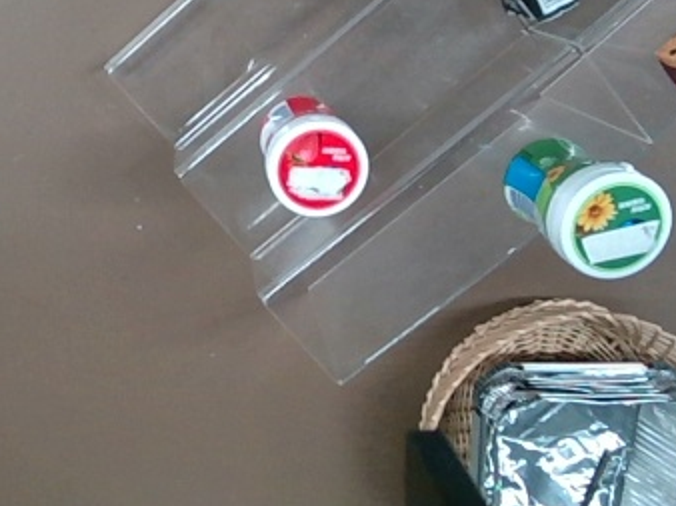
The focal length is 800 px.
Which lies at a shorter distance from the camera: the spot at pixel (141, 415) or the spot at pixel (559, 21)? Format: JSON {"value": "spot at pixel (559, 21)"}
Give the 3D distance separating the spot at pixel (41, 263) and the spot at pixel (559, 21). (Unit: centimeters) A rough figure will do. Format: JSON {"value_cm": 41}
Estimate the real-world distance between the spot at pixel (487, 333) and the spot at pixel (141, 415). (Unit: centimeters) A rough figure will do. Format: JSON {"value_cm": 28}
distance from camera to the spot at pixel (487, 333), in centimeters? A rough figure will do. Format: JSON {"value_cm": 65}
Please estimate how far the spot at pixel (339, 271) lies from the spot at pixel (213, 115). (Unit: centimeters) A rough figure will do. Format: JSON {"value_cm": 14}
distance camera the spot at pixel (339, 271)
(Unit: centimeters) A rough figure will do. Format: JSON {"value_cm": 58}
